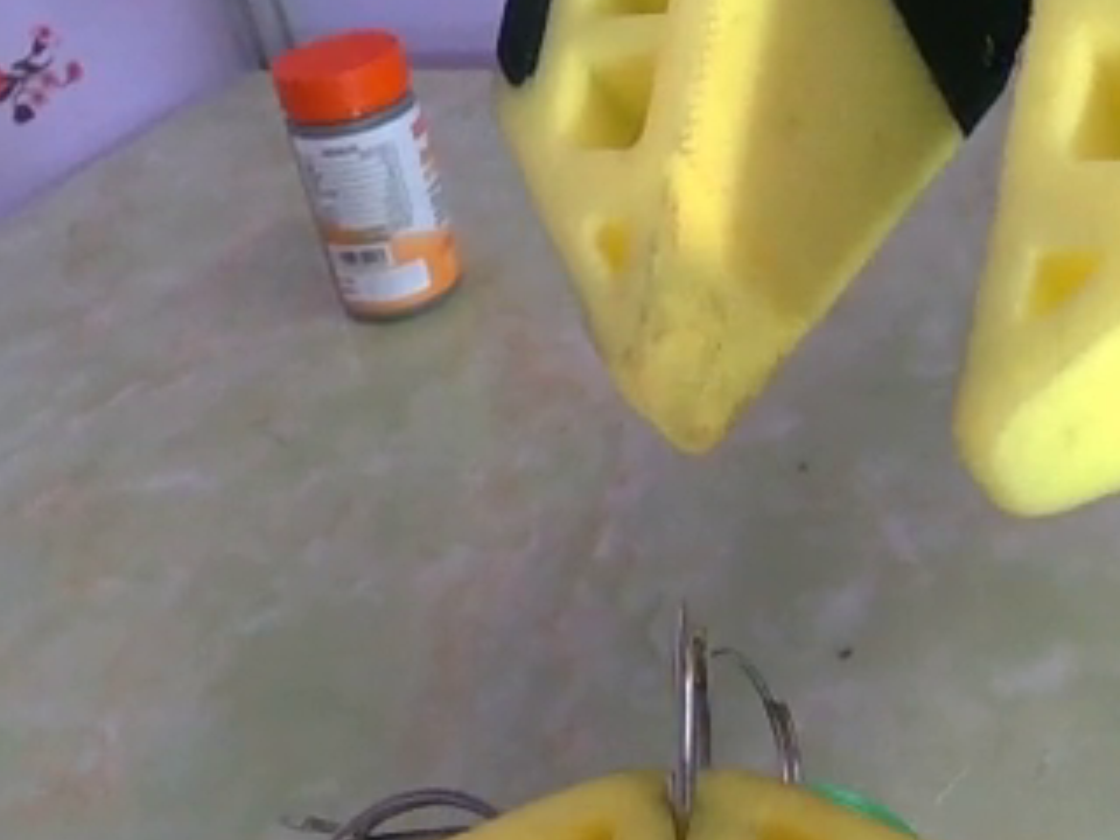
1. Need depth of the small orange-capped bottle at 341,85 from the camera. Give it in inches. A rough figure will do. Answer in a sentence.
From where the picture was taken, the small orange-capped bottle at 341,85 is about 21 in away.
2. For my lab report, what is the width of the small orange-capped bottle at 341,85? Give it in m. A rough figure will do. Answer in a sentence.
Width-wise, the small orange-capped bottle at 341,85 comes in at 0.05 m.
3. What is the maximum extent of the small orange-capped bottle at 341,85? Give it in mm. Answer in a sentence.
Along its longest axis, the small orange-capped bottle at 341,85 measures 116 mm.
